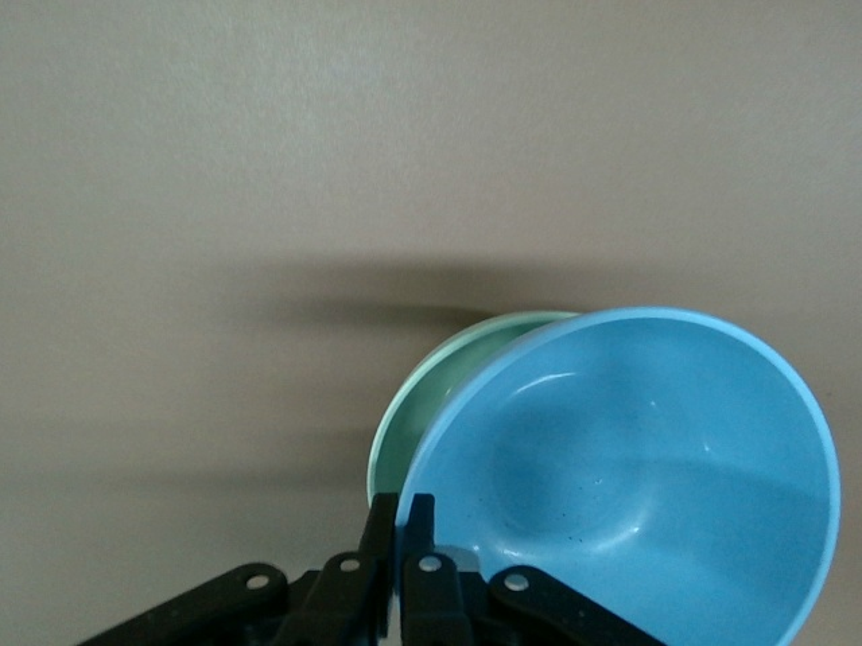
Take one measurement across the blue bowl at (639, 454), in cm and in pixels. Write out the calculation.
Actual span ~ 12.1 cm
Edge pixels: (454, 394), (837, 534)
Span in pixels = sqrt((837 - 454)**2 + (534 - 394)**2) = 408 px
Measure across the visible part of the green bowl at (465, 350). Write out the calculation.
Actual span ~ 8.2 cm
Edge pixels: (367, 469), (524, 312)
Span in pixels = sqrt((524 - 367)**2 + (469 - 312)**2) = 222 px
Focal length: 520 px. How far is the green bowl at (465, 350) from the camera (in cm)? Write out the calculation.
Depth = focal length * actual span / span in pixels = 520 * 8.2 / 222 = 19.2 cm
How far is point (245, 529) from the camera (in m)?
0.256
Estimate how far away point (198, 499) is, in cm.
24.9
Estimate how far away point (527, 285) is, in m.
0.237
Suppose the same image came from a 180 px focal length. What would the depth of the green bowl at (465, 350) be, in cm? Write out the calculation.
Depth = focal length * actual span / span in pixels = 180 * 8.2 / 222 = 6.6 cm
